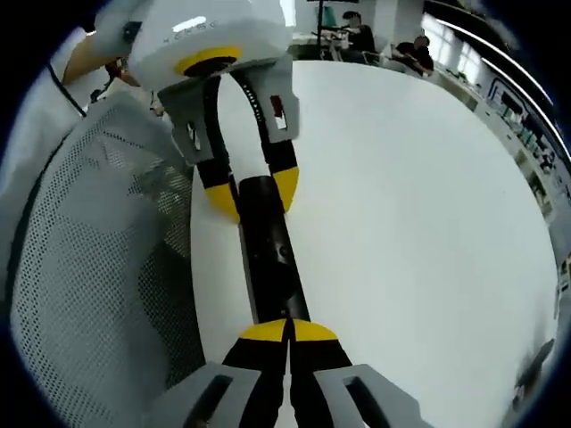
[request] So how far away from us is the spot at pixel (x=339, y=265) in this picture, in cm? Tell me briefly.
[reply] Relative to the camera, the spot at pixel (x=339, y=265) sits at a depth of 16.5 cm.
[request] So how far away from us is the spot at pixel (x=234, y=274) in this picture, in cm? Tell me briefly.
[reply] Relative to the camera, the spot at pixel (x=234, y=274) sits at a depth of 16.4 cm.
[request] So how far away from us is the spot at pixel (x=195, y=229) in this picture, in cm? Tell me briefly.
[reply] Relative to the camera, the spot at pixel (x=195, y=229) sits at a depth of 18.6 cm.
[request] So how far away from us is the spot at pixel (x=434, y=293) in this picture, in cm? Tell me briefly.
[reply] Relative to the camera, the spot at pixel (x=434, y=293) sits at a depth of 14.3 cm.
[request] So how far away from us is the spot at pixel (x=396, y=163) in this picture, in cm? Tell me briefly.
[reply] Relative to the camera, the spot at pixel (x=396, y=163) sits at a depth of 22.2 cm.
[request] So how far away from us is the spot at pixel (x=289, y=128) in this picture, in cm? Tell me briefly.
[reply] Relative to the camera, the spot at pixel (x=289, y=128) sits at a depth of 13.2 cm.
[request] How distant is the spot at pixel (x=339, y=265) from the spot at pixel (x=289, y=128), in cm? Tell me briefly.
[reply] The distance from the spot at pixel (x=289, y=128) to the spot at pixel (x=339, y=265) is 12.5 cm.
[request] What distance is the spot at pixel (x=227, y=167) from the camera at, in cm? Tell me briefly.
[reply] Seen from the camera, the spot at pixel (x=227, y=167) lies at a depth of 15.1 cm.
